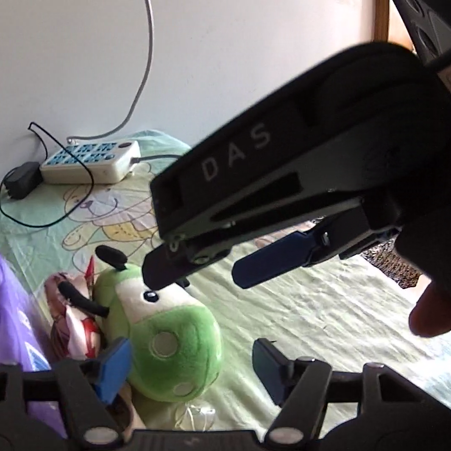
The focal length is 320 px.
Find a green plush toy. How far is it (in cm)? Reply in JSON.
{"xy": [172, 332], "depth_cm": 17.2}
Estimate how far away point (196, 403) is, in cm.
20.6
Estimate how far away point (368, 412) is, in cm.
6.3
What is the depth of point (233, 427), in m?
0.191
